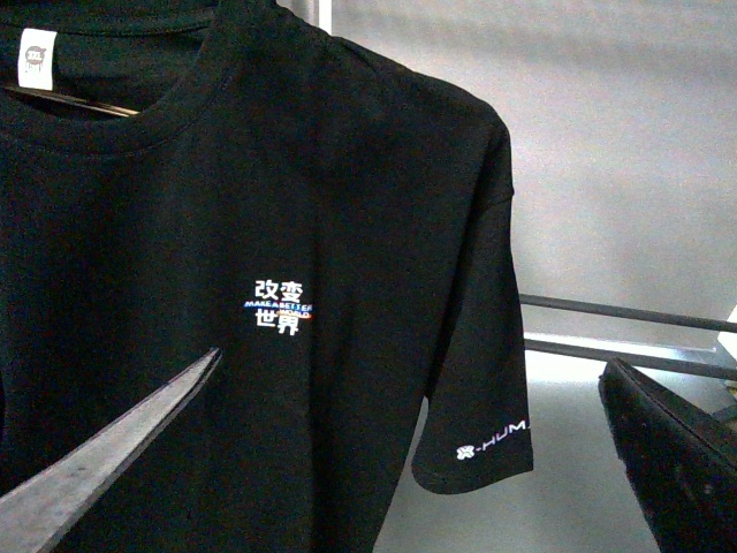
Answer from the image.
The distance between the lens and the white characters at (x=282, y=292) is 30 centimetres.
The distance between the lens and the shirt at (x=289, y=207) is 28 centimetres.
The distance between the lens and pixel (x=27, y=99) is 24 centimetres.
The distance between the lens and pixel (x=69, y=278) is 25 centimetres.
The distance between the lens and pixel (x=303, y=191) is 27 centimetres.
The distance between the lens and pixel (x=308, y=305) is 31 centimetres.
